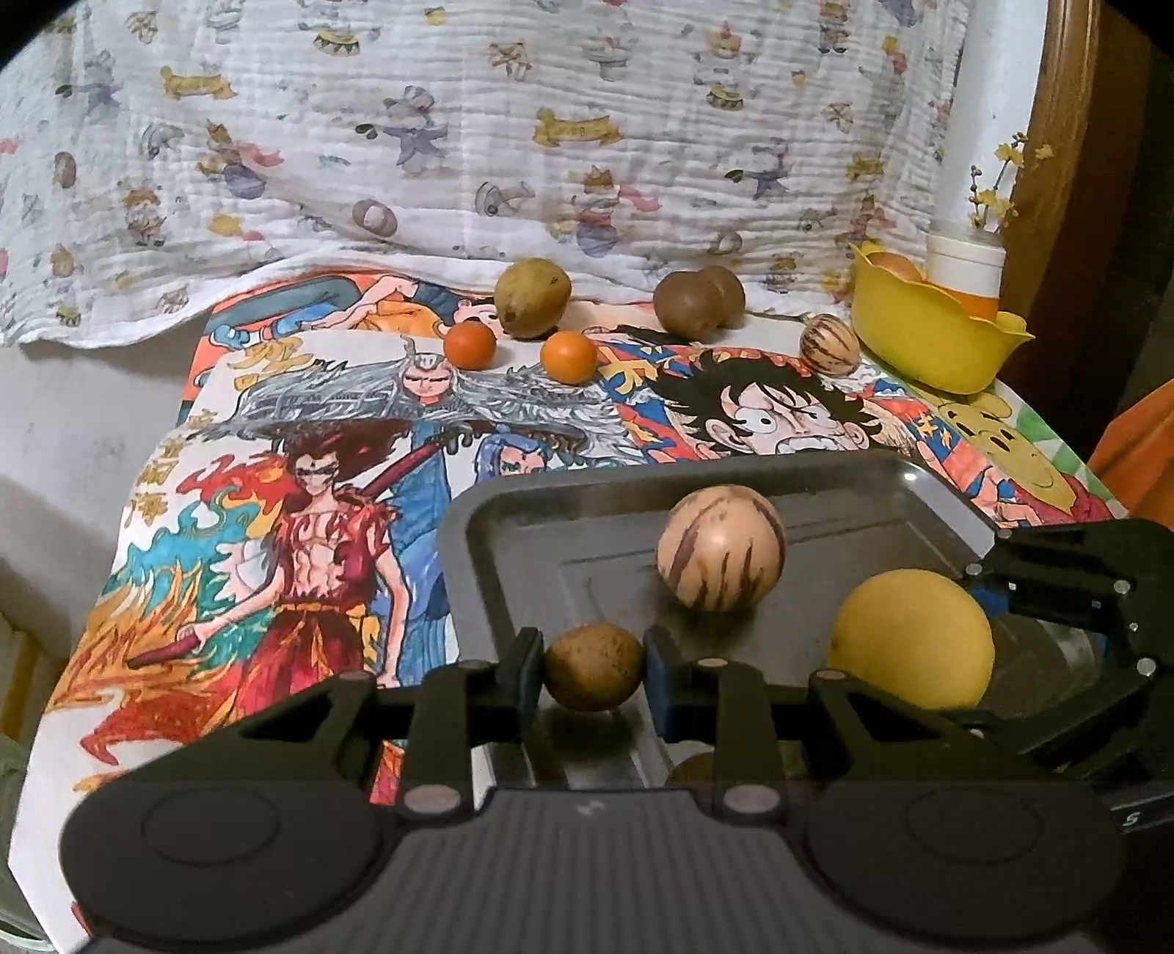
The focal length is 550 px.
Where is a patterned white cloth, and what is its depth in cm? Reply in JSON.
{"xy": [210, 187], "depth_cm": 29.7}
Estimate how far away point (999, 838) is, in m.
0.039
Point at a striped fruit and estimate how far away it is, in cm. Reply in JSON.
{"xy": [723, 548], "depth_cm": 18.9}
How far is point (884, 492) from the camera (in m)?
0.303
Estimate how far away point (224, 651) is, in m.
0.154
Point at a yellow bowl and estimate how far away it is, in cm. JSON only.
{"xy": [919, 329], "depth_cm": 41.4}
